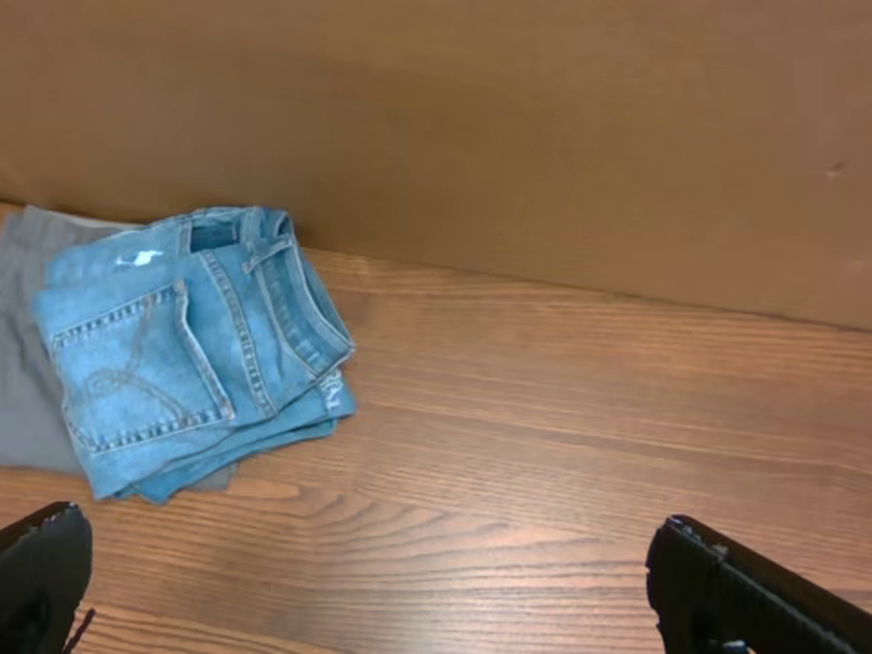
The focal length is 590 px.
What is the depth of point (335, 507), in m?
0.53
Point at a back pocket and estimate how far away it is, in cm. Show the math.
Pixel: (144, 389)
Edges: (64, 403), (203, 350)
Size in the image = √((203 - 64)² + (403 - 350)²) = 149 px
Actual size ≈ 12.2 cm
Depth = focal length × actual size / size in the image = 590 × 12.2 / 149 = 48.3 cm
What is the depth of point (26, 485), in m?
0.53
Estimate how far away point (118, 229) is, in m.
0.61
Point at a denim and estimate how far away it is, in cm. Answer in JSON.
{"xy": [197, 336], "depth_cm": 49.7}
